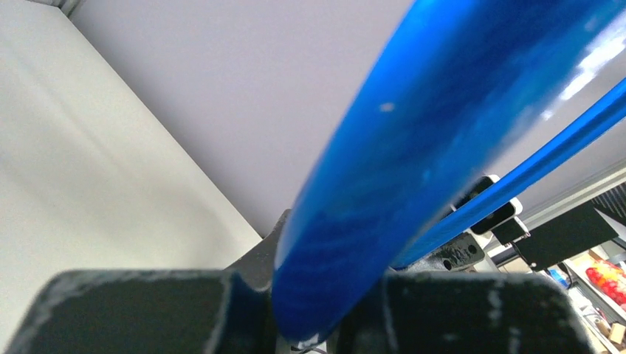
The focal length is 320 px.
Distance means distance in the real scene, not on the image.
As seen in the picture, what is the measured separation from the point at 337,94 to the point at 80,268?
0.555 m

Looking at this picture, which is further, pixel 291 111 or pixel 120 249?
pixel 291 111

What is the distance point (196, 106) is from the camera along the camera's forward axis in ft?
2.490

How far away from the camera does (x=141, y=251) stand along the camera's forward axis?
19.67 inches

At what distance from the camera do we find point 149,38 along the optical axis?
2.367ft

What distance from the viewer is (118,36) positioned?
729mm

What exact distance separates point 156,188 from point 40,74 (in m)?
0.270

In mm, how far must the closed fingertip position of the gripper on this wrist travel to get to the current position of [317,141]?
608

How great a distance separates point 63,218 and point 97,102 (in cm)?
28.1

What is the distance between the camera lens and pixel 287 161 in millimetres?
776

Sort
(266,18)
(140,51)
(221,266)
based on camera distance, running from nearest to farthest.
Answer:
(221,266) < (266,18) < (140,51)

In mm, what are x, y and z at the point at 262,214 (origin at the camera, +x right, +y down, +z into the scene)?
(-138, 95, 831)

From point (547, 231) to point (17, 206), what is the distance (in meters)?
1.087

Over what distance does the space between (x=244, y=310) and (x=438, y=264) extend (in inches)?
8.40

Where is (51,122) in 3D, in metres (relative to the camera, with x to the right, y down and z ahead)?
(-0.425, -0.090, 0.505)

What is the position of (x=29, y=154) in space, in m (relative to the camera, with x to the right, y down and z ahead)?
(-0.408, -0.033, 0.447)

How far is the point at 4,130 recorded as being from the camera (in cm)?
43.9

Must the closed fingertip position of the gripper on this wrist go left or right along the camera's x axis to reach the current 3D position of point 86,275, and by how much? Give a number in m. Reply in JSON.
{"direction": "left", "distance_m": 0.024}

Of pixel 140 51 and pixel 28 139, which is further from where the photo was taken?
pixel 140 51

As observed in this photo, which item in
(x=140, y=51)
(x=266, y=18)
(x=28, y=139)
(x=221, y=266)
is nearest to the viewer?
(x=28, y=139)

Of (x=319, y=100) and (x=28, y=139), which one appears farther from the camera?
(x=319, y=100)

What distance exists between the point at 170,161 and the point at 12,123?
0.876ft

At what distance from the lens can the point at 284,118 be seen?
2.434 feet

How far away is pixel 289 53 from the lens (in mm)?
693

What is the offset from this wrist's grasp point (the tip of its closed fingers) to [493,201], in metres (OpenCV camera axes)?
(0.095, -0.005, 0.014)

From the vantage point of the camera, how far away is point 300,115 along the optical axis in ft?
2.411

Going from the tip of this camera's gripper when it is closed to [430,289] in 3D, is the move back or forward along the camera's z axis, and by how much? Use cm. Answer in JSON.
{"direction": "back", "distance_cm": 11.5}
